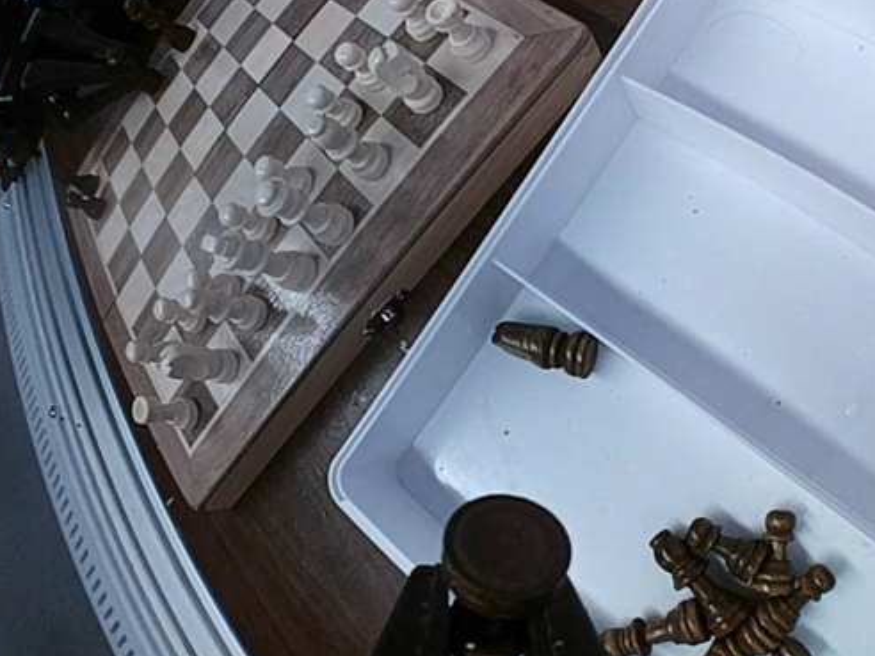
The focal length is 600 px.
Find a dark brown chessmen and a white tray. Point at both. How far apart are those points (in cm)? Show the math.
Dark brown chessmen: at (548, 347), depth ~ 21.0 cm
White tray: at (781, 200), depth ~ 19.9 cm
Offset in the image plane ~ 10.0 cm
Depth offset = 21.0 - 19.9 = 1.1 cm
Straight-line distance = sqrt(offset in the image plane**2 + depth offset**2) = sqrt(10.0**2 + 1.1**2) = 10.1 cm
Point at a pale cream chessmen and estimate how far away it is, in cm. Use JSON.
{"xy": [470, 43], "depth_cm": 23.5}
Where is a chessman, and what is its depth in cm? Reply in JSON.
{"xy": [749, 626], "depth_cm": 15.8}
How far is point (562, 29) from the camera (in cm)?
22.9
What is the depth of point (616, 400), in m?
0.209
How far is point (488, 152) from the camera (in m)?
0.234
